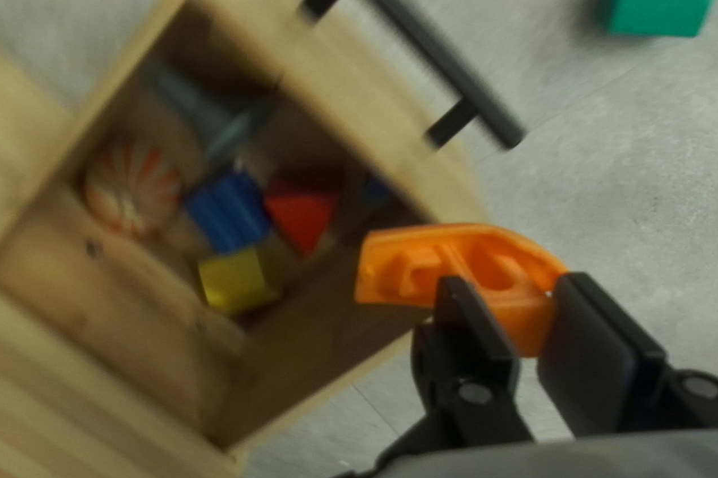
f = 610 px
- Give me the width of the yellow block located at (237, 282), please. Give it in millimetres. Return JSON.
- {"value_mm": 40}
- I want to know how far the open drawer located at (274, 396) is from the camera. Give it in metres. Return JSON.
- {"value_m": 0.307}
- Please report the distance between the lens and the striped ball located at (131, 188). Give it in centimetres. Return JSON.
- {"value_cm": 34.4}
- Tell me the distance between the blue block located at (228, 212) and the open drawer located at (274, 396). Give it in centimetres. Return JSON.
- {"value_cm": 10.7}
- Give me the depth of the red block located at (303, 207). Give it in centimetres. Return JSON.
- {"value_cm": 32.4}
